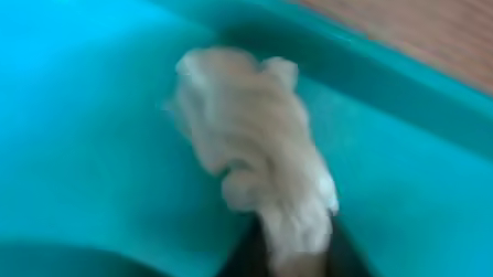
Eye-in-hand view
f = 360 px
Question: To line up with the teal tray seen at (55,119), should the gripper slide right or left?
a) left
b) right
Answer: a

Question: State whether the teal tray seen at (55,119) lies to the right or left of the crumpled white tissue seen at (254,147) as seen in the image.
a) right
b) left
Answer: b

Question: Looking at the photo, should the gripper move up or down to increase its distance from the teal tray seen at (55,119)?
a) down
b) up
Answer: a

